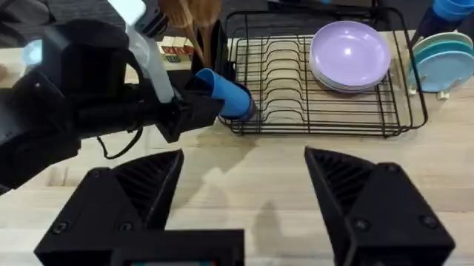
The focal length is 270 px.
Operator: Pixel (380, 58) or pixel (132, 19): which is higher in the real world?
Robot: pixel (132, 19)
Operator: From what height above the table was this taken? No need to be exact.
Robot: 58 centimeters
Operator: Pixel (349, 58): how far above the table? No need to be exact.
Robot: 5 centimeters
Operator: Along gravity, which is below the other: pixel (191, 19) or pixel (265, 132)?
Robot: pixel (265, 132)
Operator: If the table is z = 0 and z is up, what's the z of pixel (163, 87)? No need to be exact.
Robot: 32 centimeters
